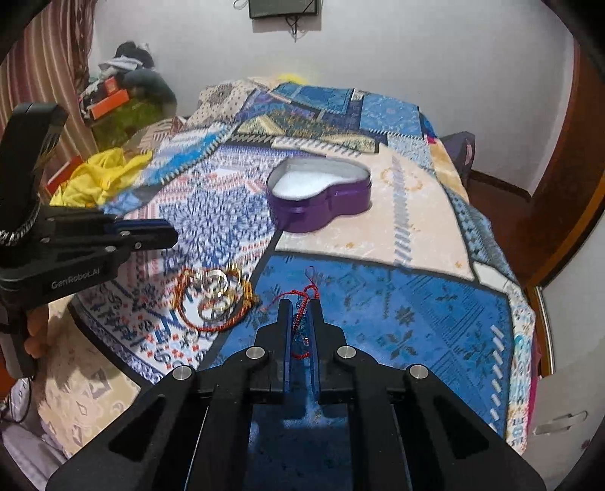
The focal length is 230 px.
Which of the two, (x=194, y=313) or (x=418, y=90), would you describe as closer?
(x=194, y=313)

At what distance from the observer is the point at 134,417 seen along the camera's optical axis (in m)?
0.041

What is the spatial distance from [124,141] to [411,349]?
71.50 inches

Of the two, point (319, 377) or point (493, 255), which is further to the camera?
point (493, 255)

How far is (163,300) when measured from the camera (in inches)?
6.19

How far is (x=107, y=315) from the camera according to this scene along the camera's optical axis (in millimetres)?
133

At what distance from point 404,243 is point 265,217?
128 mm

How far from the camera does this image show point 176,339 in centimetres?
13.3

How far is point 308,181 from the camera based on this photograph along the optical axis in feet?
0.748

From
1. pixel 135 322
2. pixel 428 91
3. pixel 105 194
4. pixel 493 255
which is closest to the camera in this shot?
pixel 135 322

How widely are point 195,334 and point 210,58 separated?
172.5 centimetres

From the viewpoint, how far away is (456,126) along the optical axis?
1.116 m

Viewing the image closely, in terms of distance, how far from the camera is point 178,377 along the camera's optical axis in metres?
0.061

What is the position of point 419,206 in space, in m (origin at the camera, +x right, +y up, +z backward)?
(0.128, 0.045, -0.212)

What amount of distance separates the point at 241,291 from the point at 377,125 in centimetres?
64.2

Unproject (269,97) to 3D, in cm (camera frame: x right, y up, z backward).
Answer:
(-7.2, 43.8, -56.5)

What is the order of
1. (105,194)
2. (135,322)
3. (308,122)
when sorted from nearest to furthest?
(135,322) → (308,122) → (105,194)

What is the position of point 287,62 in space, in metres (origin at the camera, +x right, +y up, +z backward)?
(-0.040, 1.147, -1.093)

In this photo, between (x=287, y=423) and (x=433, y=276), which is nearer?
(x=287, y=423)

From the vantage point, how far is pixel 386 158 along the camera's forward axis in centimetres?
29.8

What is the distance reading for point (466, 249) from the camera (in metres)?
0.167

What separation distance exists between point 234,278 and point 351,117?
66.0cm

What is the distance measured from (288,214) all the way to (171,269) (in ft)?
0.363
